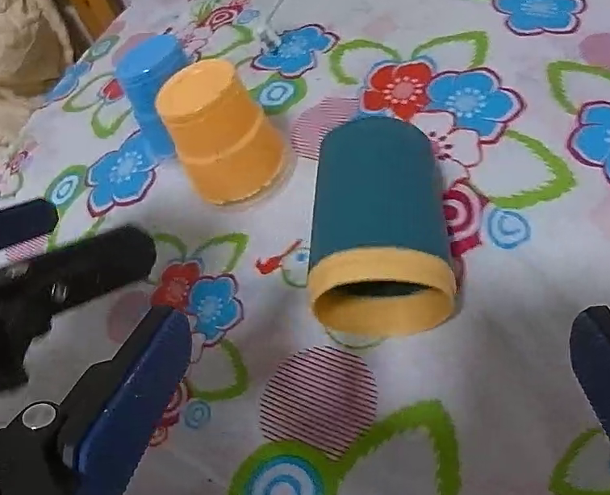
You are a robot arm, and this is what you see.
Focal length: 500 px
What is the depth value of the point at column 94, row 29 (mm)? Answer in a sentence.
The point at column 94, row 29 is at a depth of 822 millimeters.
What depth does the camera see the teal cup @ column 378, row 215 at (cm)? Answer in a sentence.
Seen from the camera, the teal cup @ column 378, row 215 lies at a depth of 21.6 centimeters.
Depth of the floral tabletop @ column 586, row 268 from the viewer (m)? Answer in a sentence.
From where the picture was taken, the floral tabletop @ column 586, row 268 is about 0.227 meters away.
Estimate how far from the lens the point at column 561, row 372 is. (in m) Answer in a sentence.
The point at column 561, row 372 sits 0.205 meters from the camera.
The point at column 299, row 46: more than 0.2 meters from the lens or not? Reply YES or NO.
YES.
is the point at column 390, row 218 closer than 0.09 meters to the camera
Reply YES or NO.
NO.
